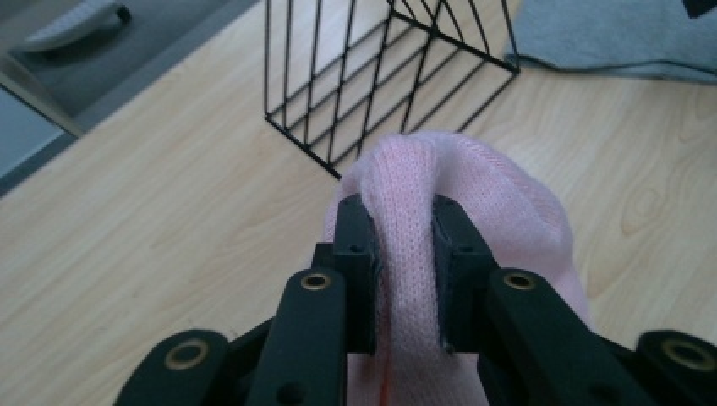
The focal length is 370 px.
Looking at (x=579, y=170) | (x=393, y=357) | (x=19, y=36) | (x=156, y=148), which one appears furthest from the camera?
(x=19, y=36)

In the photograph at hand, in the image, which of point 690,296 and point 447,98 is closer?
point 690,296

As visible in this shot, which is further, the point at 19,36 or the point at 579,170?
the point at 19,36

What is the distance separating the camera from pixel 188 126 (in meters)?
0.380

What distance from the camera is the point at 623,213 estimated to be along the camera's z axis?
0.874 feet

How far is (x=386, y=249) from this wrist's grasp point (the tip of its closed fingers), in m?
0.024

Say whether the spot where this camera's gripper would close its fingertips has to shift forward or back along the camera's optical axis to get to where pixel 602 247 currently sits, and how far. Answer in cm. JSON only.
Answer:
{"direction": "forward", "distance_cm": 14.4}

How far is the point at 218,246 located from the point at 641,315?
1.022ft

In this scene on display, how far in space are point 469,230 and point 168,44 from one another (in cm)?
167.4

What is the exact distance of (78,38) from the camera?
4.738ft

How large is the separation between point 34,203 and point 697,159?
23.16 inches

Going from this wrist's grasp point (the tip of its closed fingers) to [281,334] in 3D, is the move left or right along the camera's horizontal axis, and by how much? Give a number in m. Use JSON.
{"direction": "left", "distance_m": 0.022}

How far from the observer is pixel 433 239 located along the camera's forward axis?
0.296 ft

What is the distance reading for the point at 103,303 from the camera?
30.1 cm

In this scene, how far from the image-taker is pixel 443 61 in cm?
35.9

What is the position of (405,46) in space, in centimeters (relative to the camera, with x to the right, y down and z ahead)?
(4.8, -16.3, 38.1)

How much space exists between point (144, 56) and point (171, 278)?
4.760 feet

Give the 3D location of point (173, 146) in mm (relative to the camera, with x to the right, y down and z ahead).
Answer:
(-188, -57, 370)

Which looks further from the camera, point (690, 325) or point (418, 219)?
point (690, 325)

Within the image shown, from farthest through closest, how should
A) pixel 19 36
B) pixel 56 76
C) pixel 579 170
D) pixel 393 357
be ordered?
pixel 56 76, pixel 19 36, pixel 579 170, pixel 393 357

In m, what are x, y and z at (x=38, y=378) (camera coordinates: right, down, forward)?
(-0.247, 0.134, 0.281)

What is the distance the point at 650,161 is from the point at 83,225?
490 millimetres

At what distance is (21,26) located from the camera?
39.89 inches

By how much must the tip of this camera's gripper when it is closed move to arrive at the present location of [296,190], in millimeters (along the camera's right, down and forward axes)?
(-64, -19, 208)

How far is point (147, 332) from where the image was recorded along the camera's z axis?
0.929 ft

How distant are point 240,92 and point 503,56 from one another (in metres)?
0.268

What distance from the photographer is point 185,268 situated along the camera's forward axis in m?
0.304
